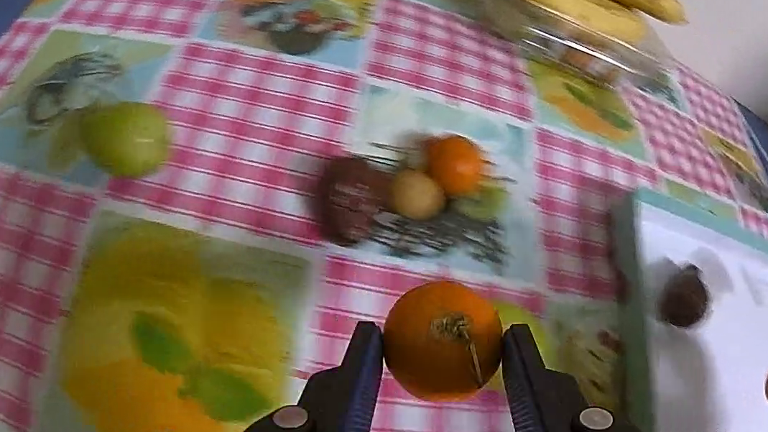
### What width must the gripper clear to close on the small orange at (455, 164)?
3.0 cm.

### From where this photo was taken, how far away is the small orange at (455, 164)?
22.4 cm.

